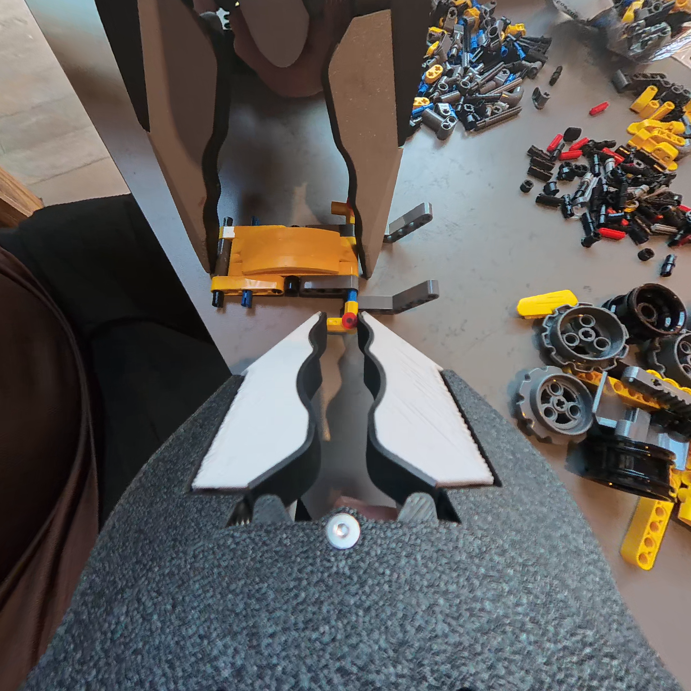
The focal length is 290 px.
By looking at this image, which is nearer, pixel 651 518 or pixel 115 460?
pixel 651 518

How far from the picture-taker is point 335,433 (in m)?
0.146

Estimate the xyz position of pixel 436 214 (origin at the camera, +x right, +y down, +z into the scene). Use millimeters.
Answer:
(59, -85, 189)

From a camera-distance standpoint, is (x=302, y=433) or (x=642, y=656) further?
(x=302, y=433)

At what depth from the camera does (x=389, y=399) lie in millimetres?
86

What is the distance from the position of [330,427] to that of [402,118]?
0.140 metres

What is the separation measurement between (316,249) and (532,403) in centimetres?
13.5

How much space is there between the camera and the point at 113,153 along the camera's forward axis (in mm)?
183

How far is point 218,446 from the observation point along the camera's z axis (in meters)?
0.071

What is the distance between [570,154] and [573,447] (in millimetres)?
202

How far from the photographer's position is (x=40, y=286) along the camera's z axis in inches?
9.89

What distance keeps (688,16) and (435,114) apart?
8.75 inches

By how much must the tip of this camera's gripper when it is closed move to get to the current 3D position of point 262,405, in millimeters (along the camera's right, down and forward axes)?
(-23, 31, -70)

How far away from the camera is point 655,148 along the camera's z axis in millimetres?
215

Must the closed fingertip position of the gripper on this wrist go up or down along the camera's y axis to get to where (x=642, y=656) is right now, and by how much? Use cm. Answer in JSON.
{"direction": "down", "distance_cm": 5.9}

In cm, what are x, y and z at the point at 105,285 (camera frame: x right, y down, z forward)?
(-22.3, -5.6, 27.0)

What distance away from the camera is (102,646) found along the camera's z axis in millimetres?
39

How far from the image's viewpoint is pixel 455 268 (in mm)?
179

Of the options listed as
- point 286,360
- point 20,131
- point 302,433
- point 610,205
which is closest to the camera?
point 302,433

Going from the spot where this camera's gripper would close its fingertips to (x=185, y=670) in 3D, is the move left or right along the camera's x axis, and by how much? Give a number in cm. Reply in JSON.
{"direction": "left", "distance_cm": 2.0}

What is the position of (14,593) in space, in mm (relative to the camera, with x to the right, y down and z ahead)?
(-199, 149, 174)

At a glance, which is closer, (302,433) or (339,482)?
(302,433)

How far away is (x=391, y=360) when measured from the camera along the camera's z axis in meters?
0.102

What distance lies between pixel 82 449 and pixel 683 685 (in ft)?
1.162

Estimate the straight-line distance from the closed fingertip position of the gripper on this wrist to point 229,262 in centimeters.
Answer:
7.2

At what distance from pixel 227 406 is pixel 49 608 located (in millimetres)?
227

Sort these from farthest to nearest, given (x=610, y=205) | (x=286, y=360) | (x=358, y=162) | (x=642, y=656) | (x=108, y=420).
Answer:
(x=108, y=420), (x=610, y=205), (x=358, y=162), (x=286, y=360), (x=642, y=656)
